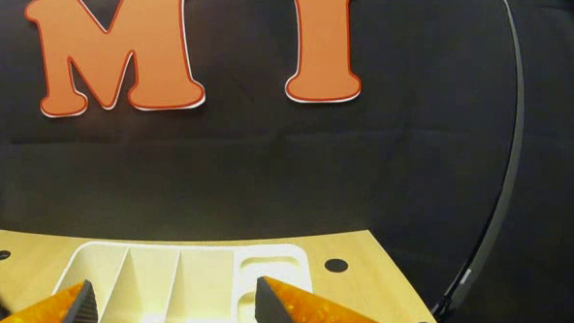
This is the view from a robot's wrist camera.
Q1. Tell me the distance between the spot at pixel (265, 193) and the spot at pixel (38, 14). I need it in inches.
A1. 23.3

Q2. Give the range difference of the spot at pixel (272, 240) relative to the spot at pixel (38, 14). I need it in inches.
A2. 11.7

Q3. What's the distance from my viewpoint to the spot at pixel (265, 193)? I need it in inches.
A3. 24.0

Q4. Quick one: depth of the spot at pixel (37, 210)? I need it in inches.
A4. 22.3

Q5. the depth at the spot at pixel (56, 228)? I need it in inches.
A5. 23.4

Q6. The spot at pixel (113, 50) is how far from the camera? I need it in inches.
A6. 17.2

